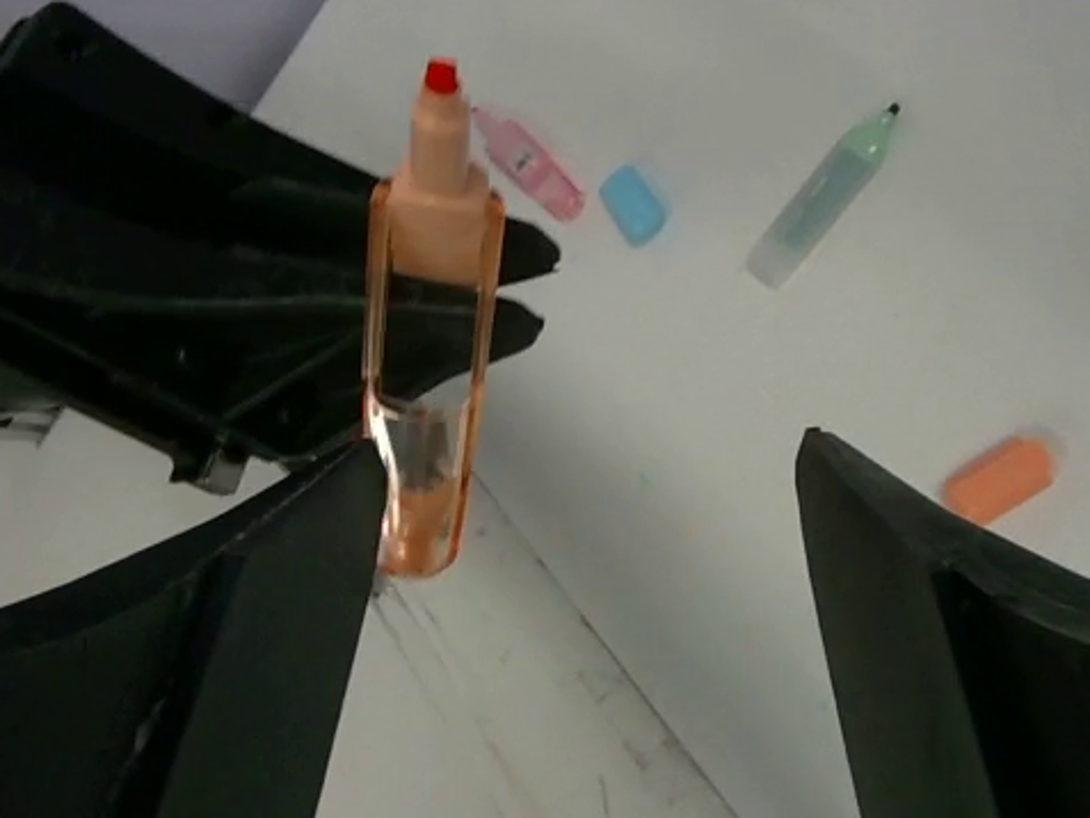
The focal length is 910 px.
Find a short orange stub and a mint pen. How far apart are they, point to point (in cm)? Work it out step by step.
Short orange stub: pixel (1011, 474), depth ≈ 36.5 cm
Mint pen: pixel (858, 154), depth ≈ 42.9 cm
Difference in the image plane ≈ 15.0 cm
Depth difference = 42.9 - 36.5 = 6.4 cm
Total distance = √(difference in the image plane² + depth difference²) = √(15.0² + 6.4²) = 16.3 cm
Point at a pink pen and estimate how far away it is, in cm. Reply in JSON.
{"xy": [513, 147], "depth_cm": 54.6}
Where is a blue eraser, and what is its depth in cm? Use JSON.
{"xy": [640, 215], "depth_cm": 48.1}
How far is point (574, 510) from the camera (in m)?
0.49
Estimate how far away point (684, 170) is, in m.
0.49
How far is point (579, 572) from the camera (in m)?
0.48
